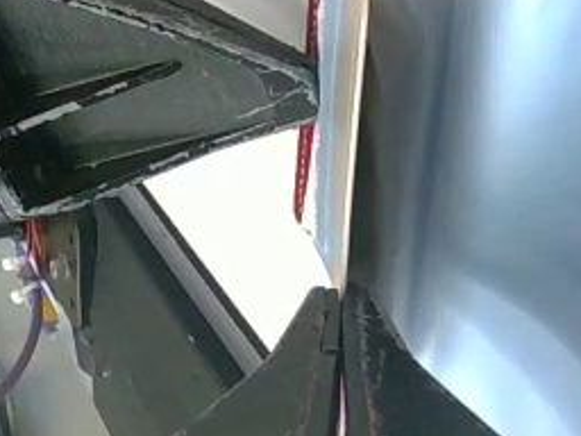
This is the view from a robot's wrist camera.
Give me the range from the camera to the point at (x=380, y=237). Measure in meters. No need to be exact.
It's about 0.19 m away.

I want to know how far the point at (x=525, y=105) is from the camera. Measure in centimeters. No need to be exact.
Somewhere near 15 cm.

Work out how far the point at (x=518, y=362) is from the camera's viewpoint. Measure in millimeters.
The camera is 171 mm from the point at (x=518, y=362).

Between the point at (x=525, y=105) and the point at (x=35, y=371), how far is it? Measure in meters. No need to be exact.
I get 0.53 m.

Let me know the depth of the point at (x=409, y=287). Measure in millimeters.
Around 197 mm.

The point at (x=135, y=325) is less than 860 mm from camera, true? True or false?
True.

